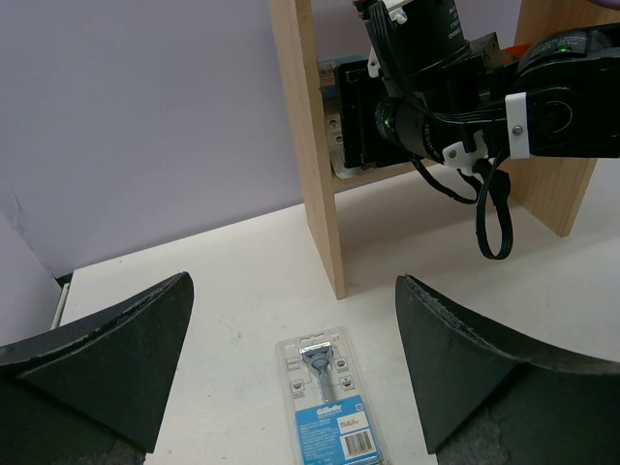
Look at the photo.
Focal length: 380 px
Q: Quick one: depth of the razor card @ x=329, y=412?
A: 43.5 cm
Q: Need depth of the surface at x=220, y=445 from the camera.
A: 44.3 cm
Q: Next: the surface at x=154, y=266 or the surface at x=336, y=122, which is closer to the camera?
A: the surface at x=336, y=122
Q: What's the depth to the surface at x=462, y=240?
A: 64.6 cm
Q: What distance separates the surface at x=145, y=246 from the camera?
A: 75.3 cm
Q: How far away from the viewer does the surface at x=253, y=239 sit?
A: 72.8 cm
